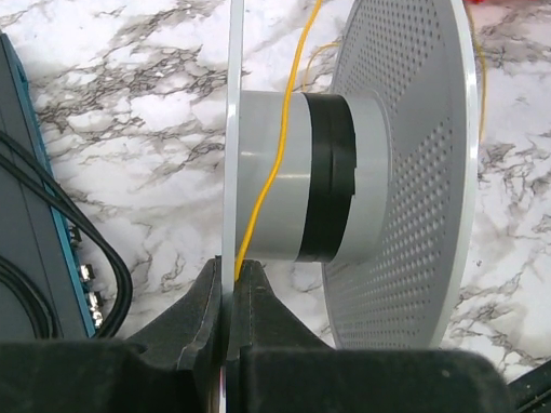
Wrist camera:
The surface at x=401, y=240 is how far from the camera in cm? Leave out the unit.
15.2
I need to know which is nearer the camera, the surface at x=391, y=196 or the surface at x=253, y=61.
surface at x=391, y=196
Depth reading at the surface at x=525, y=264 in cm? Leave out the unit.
43.9
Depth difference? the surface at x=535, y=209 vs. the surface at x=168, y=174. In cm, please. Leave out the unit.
7.9
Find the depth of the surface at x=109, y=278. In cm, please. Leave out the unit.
34.5
